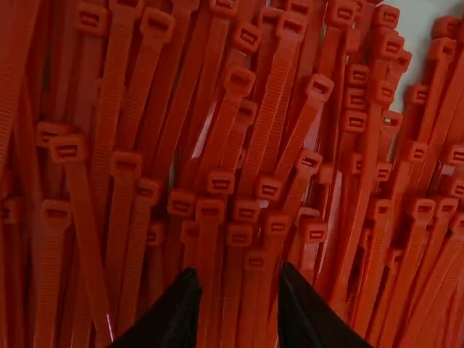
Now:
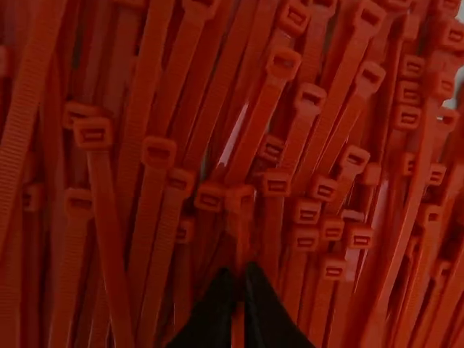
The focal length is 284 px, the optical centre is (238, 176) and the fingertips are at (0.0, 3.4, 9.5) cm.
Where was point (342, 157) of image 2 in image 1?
[298, 161]
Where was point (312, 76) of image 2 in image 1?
[267, 90]
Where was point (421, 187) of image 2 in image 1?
[369, 184]
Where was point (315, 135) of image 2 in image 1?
[272, 143]
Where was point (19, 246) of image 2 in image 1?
[1, 255]
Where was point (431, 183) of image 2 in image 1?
[378, 180]
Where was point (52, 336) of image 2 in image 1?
[37, 333]
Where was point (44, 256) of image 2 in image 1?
[26, 262]
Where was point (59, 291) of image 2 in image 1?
[41, 292]
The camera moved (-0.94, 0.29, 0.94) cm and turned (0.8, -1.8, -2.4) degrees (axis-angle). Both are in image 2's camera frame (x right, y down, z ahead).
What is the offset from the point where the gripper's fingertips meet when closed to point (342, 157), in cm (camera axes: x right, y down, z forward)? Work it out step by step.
Same point in image 1: (298, 161)
Lens distortion: small
With the camera's turn undone = (298, 161) rotated by (-0.8, 1.8, 2.4) degrees = (308, 168)
Disparity in x = 308 - 342 = -34 px
Pixels from centre = 308 - 238 = 70 px
Depth = (focal length × move right - pixels from centre × move ahead) / disparity = (284 × (-0.94) - 70 × 0.94) / (-34) = (-266.96 - 65.8) / (-34) = -332.76 / (-34) = 9.8 cm
Right of the camera = (x - centre x) × depth / focal length = (342 - 238) × 9.8 / 284 = 3.6 cm
Down from the camera = (y - centre y) × depth / focal length = (157 - 176) × 9.8 / 284 = -0.7 cm
Offset = (right, down, depth) - fingertips = (3.6, -0.7, 9.8) - (0.0, 3.4, 9.5) = (3.6, -4.1, 0.3) cm
Between the fingers? no
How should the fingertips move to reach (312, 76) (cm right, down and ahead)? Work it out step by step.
Same point in image 1: (267, 90)
Lens distortion: small
With the camera's turn undone = (267, 90) rotated by (-0.8, 1.8, 2.4) degrees = (279, 95)
Disparity in x = 279 - 312 = -33 px
Pixels from centre = 279 - 238 = 41 px
Depth = (focal length × move right - pixels from centre × move ahead) / disparity = (284 × (-0.94) - 41 × 0.94) / (-33) = (-266.96 - 38.54) / (-33) = -305.5 / (-33) = 9.3 cm
Right of the camera = (x - centre x) × depth / focal length = (312 - 238) × 9.3 / 284 = 2.4 cm
Down from the camera = (y - centre y) × depth / focal length = (76 - 176) × 9.3 / 284 = -3.3 cm
Offset = (right, down, depth) - fingertips = (2.4, -3.3, 9.3) - (0.0, 3.4, 9.5) = (2.4, -6.7, -0.2) cm
Between the fingers? no
